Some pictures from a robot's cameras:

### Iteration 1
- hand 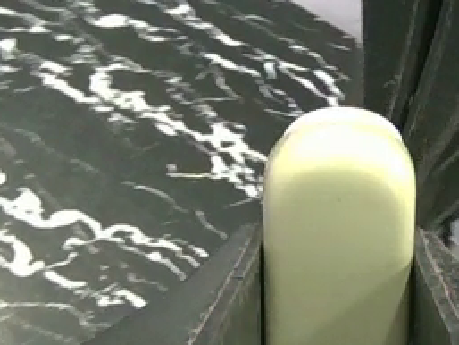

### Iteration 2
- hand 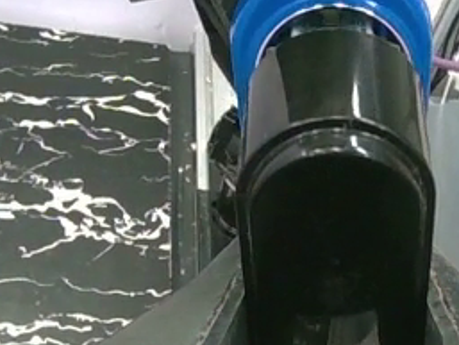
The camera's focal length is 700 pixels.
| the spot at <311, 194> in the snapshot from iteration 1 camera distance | 4.9 inches |
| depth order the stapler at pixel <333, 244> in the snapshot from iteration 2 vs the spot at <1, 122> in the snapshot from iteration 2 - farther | the spot at <1, 122> in the snapshot from iteration 2 |
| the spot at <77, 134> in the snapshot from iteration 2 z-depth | 28.4 inches |
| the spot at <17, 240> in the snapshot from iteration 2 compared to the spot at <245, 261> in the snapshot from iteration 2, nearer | the spot at <245, 261> in the snapshot from iteration 2 |
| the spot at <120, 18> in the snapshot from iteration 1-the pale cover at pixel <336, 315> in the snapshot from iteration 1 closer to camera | the pale cover at pixel <336, 315> in the snapshot from iteration 1 |
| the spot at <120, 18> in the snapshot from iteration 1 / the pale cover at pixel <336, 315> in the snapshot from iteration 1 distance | 23.1 inches |
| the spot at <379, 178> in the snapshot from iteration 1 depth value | 4.7 inches |
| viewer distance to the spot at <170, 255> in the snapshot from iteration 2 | 25.4 inches |
